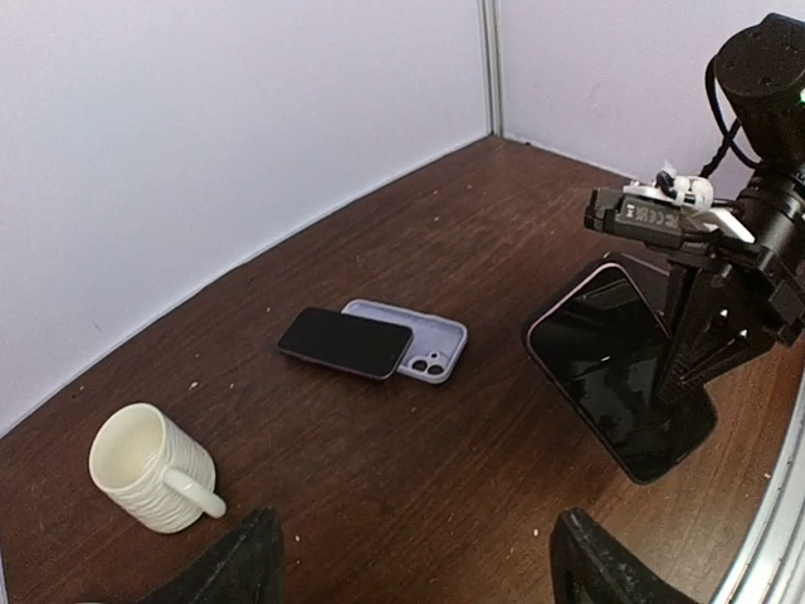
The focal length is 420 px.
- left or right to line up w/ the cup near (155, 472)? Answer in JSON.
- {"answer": "left"}
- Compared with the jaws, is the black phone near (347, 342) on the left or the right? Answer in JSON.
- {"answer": "left"}
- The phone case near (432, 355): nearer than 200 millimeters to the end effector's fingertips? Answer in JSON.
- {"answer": false}
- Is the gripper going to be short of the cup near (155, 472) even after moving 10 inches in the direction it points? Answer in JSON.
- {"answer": false}
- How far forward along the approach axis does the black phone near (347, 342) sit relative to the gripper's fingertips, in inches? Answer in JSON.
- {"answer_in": 12.9}
